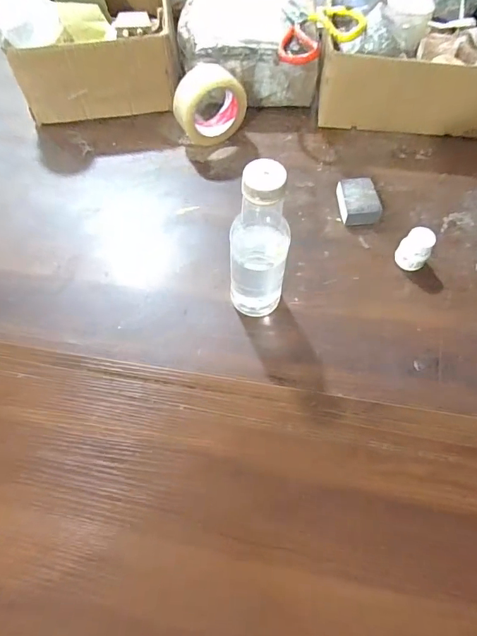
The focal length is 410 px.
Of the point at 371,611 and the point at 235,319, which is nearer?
the point at 371,611

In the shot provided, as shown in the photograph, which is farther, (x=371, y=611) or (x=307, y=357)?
(x=307, y=357)

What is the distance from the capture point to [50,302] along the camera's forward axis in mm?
521

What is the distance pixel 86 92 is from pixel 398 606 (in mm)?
766

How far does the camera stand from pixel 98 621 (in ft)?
1.164

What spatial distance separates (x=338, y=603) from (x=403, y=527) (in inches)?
3.48

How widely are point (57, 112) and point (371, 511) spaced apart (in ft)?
2.322

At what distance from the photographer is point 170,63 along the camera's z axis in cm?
63.4

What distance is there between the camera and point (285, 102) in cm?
70.1

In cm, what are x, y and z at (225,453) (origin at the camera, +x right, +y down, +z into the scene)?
(-1.3, 13.8, 41.7)

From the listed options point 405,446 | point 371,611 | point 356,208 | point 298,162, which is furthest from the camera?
point 298,162

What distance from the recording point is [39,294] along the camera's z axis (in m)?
0.523

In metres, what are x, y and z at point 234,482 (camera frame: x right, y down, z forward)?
(-0.004, 0.162, 0.404)

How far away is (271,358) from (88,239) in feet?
1.001

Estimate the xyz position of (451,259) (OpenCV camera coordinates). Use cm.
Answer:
(29.4, -8.0, 56.5)

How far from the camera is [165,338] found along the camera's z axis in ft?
1.671

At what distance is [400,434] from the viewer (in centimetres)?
43.4

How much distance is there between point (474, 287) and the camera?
54.4cm

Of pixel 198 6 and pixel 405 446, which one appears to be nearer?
pixel 405 446

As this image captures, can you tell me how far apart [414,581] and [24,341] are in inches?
18.80

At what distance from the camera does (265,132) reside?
680 millimetres

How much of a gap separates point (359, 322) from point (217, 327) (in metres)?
0.182

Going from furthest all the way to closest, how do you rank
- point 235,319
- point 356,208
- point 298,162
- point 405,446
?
point 298,162
point 356,208
point 235,319
point 405,446
